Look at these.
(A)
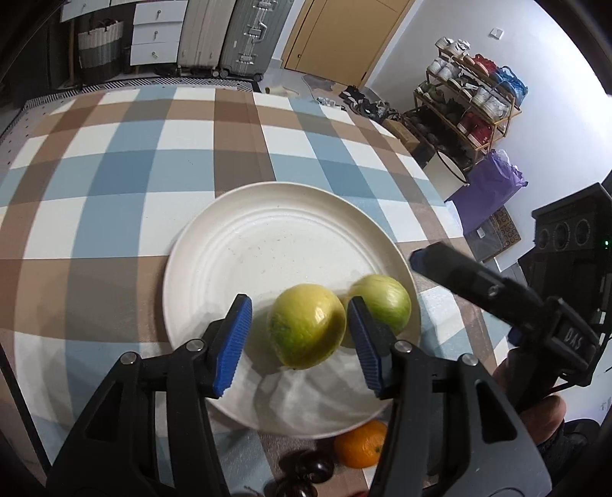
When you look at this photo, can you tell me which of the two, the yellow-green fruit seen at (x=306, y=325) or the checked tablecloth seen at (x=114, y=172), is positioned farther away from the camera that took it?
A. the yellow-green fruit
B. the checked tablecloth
B.
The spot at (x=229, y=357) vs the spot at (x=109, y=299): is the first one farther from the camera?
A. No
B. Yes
A.
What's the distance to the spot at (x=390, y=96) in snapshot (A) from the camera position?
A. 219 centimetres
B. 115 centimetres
A.
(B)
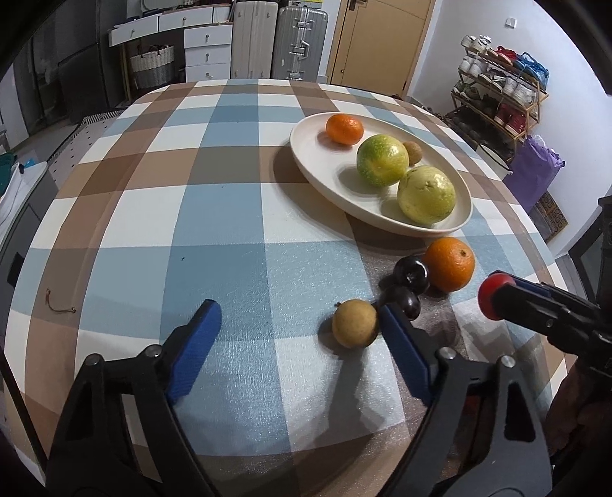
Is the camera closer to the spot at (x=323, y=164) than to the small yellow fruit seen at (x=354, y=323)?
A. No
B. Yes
A.
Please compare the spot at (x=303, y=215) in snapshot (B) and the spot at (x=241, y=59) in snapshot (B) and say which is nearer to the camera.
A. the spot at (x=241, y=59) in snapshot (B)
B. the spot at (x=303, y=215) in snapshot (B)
B.
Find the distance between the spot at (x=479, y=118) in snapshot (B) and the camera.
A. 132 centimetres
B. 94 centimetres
A.
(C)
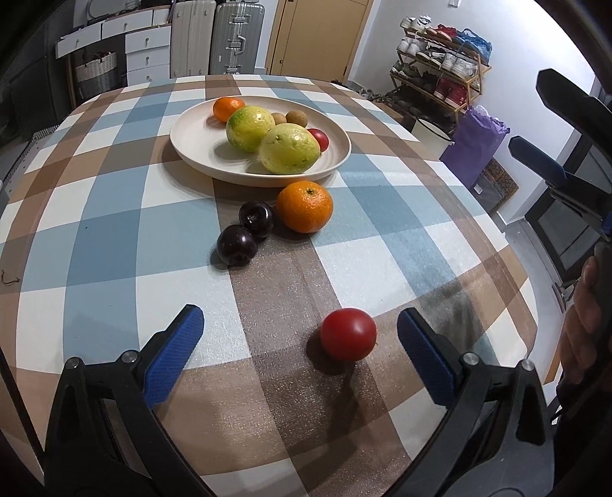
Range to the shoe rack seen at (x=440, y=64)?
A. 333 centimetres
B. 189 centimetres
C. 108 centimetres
C.
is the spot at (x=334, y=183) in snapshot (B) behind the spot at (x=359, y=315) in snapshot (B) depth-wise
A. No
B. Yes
B.
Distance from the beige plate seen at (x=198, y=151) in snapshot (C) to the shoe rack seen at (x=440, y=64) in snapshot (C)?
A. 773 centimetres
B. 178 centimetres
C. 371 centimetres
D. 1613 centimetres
B.
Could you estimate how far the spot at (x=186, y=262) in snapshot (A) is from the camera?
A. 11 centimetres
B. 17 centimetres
B.
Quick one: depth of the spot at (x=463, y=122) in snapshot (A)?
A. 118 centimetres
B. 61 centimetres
A.
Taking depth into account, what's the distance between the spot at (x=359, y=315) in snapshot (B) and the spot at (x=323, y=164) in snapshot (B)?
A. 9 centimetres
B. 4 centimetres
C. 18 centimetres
C.
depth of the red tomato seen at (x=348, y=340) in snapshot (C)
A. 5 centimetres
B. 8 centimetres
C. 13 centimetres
C.
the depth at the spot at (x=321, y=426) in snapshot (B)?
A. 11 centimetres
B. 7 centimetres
A.
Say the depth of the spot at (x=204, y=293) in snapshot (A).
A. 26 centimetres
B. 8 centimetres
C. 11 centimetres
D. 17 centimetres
D.
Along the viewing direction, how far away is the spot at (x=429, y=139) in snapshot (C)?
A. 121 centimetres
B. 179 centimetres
A.
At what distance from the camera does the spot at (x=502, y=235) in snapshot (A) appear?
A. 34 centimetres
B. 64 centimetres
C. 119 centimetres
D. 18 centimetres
C.
